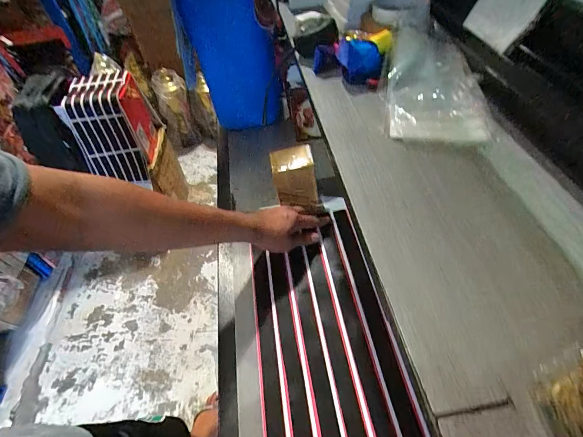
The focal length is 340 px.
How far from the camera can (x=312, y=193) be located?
0.680m

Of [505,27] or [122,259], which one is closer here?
[505,27]

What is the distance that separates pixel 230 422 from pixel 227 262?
27.6 centimetres

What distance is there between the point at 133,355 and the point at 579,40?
5.141 feet

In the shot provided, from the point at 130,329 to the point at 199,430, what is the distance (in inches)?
22.26

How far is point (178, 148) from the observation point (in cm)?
244.0

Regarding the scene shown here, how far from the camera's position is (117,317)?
149.3 centimetres

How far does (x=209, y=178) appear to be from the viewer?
2.143 meters

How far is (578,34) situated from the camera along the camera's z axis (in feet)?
1.231

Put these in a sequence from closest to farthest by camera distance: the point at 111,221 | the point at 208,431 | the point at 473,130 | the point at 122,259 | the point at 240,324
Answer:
the point at 473,130, the point at 111,221, the point at 240,324, the point at 208,431, the point at 122,259

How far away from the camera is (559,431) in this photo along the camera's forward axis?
184mm

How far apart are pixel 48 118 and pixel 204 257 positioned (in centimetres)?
90.6

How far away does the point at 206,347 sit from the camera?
1330 mm

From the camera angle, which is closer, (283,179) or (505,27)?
(505,27)

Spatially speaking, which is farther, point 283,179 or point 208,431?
point 208,431

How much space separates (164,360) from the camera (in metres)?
1.328

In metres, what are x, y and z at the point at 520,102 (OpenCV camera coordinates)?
(0.290, -0.148, 0.427)

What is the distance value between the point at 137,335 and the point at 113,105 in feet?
3.285

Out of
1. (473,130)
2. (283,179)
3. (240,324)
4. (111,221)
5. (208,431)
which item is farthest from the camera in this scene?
(208,431)

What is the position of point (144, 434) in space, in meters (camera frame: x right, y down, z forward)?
(-0.259, 0.381, 0.593)

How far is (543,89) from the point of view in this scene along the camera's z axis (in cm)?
41.6

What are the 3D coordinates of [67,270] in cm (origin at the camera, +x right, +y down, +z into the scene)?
(-112.9, 26.2, 169.4)

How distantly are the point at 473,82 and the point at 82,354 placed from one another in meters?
1.623
